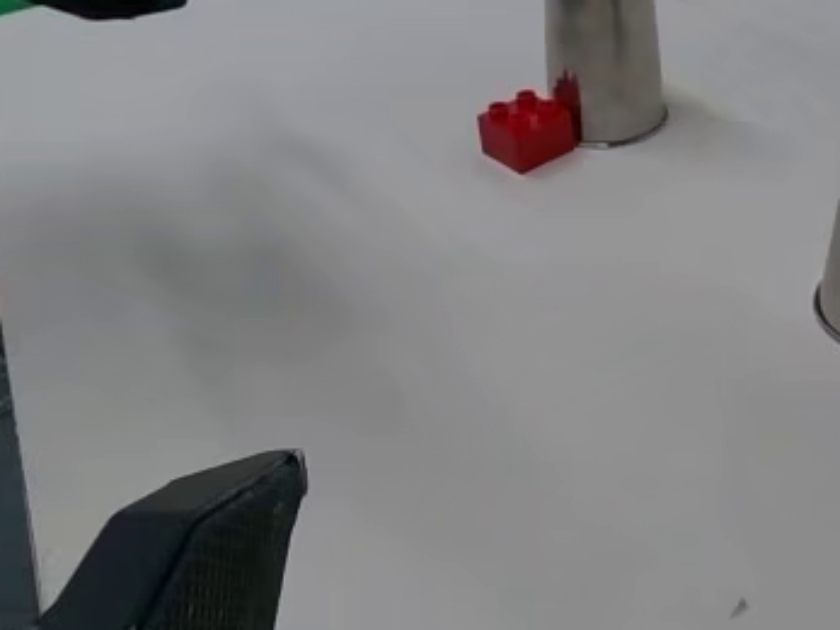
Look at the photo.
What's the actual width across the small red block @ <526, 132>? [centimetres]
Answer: ~2.9 cm.
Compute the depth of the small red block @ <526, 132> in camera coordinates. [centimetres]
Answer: ~40.5 cm.
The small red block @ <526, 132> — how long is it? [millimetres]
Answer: ~41 mm.
